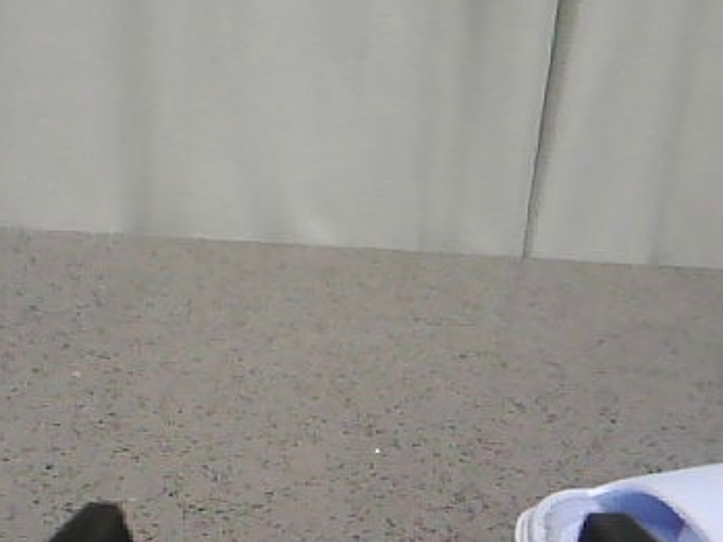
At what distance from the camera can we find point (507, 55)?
0.634 metres

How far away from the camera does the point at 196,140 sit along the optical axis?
2.083 ft

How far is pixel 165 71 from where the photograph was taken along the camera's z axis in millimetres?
620

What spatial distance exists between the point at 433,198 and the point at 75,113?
8.96 inches

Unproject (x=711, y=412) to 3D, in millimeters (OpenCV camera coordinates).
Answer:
(169, 68, 496)

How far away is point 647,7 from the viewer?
637mm

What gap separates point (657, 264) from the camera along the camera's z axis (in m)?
0.715

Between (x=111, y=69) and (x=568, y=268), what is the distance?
312 mm

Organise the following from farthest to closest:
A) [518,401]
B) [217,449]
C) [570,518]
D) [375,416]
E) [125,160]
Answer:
[125,160] > [518,401] > [375,416] > [217,449] > [570,518]

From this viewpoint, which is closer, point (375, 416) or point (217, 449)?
point (217, 449)

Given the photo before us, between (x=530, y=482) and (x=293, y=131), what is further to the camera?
(x=293, y=131)

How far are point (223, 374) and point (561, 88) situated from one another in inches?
12.19

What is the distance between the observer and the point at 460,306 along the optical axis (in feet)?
1.913

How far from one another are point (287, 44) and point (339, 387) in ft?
0.792

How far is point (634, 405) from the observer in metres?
0.493

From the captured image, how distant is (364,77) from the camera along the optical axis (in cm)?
62.2

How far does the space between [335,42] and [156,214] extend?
155 millimetres

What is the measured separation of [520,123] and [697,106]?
13.4cm

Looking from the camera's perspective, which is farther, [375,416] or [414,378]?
[414,378]

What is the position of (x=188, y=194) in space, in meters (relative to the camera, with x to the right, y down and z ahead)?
(-0.109, -0.048, 0.645)

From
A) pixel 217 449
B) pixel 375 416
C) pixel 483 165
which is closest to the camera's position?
pixel 217 449

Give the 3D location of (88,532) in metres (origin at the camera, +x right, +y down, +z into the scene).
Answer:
(-0.027, 0.026, 0.100)

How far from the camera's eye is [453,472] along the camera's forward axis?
412 mm
